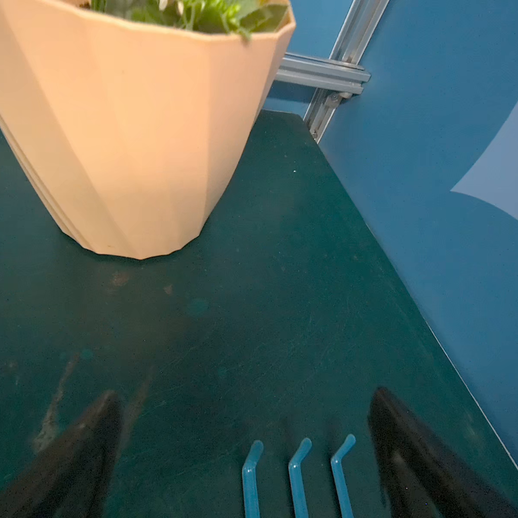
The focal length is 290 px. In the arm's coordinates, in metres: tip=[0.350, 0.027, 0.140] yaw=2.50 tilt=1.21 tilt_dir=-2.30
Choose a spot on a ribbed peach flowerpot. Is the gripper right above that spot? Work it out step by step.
Ribbed peach flowerpot: at (130, 134)
Spot straight below the gripper: (190, 471)
Gap right in the picture ≈ -0.061 m
Gap up in the picture ≈ 0.109 m
Picture right, in the arm's axes = (cos(yaw), sin(yaw)) = (cos(2.50), sin(2.50)) = (-0.801, 0.598)
Picture up, in the arm's axes = (-sin(yaw), cos(yaw)) = (-0.598, -0.801)
Move = gap right · picture right + gap up · picture up = -0.061 · (-0.801, 0.598) + 0.109 · (-0.598, -0.801) = (-0.016, -0.124) m
Goal = tip + move = (0.350, 0.027) + (-0.016, -0.124) = (0.334, -0.097) m
Distance to move = √((-0.016)² + (-0.124)²) = 0.125 m
Lined up (within 0.02 m)? 0.125 ≥ 0.02, so no
